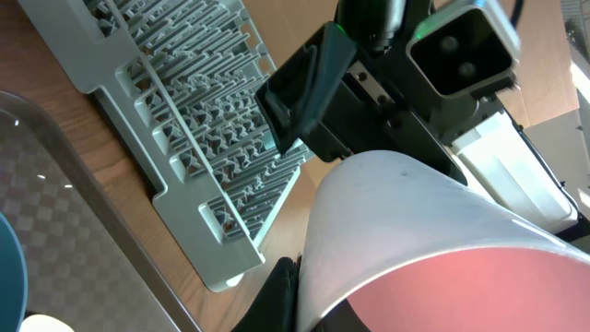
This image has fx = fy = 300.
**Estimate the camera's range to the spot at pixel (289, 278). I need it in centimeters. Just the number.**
7.9

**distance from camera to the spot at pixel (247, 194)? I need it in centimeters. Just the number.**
58.4

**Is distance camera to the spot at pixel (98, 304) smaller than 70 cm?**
yep

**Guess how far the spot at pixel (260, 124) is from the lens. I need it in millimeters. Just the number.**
748

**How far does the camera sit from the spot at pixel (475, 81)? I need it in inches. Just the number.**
6.3

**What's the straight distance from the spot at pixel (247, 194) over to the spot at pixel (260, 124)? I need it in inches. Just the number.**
9.0

